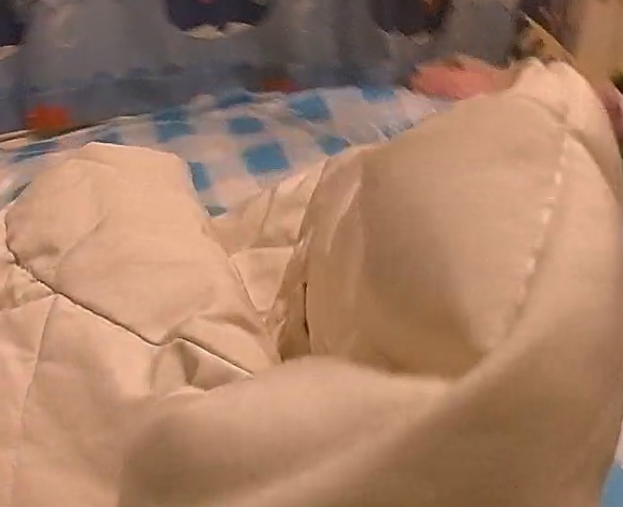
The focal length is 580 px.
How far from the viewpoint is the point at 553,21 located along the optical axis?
1.37m

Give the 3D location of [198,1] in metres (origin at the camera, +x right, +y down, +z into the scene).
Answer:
(-0.208, -0.504, 1.040)

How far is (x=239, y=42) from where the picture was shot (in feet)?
3.64

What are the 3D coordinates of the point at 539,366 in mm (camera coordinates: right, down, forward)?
(26, 12, 61)

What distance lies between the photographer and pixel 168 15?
1027 millimetres

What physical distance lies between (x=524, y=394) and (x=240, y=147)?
811 millimetres

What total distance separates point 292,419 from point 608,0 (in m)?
1.80

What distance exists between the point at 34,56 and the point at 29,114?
0.382 feet

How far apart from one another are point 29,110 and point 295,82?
0.53 meters

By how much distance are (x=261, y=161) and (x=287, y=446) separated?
0.77 meters

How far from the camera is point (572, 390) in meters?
0.06

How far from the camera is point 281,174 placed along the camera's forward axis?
0.79 m

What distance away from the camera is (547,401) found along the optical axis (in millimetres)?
62

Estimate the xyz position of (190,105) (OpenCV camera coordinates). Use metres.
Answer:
(-0.197, -0.257, 0.941)

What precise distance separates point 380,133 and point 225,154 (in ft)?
0.77

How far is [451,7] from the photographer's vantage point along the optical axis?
127.0 centimetres

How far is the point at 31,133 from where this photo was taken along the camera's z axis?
39.59 inches

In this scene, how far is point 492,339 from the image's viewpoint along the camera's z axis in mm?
63
